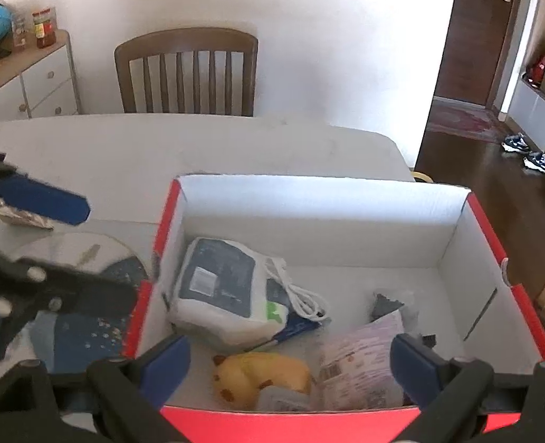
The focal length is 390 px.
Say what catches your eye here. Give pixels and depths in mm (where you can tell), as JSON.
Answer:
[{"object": "yellow plush toy", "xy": [264, 375], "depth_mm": 254}, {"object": "red cardboard box", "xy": [486, 225], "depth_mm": 300}, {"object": "coiled white cable", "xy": [301, 296]}, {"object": "pale pink printed packet", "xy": [362, 365], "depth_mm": 251}, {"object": "small dark packet", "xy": [385, 304]}]

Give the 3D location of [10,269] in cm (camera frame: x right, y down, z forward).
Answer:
(-8.4, 1.4, 10.4)

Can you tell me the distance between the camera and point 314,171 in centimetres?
53.6

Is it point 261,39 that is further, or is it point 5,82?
point 261,39

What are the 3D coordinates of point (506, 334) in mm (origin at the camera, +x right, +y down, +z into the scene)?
(178, 84, 251)

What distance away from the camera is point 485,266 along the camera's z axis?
29.4 centimetres

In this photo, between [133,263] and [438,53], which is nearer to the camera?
[133,263]

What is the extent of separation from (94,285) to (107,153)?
1.594ft

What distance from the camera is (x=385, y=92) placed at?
1224 millimetres

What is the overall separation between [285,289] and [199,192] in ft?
0.36

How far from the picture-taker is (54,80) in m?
1.09

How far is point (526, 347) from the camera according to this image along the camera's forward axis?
223 mm

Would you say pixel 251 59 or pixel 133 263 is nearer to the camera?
pixel 133 263

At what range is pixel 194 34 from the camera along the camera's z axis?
107.8 centimetres

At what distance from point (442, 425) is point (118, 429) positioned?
5.9 cm

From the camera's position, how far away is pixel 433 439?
5.5 centimetres

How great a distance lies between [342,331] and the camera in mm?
334

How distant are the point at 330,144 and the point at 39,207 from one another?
47.8 cm
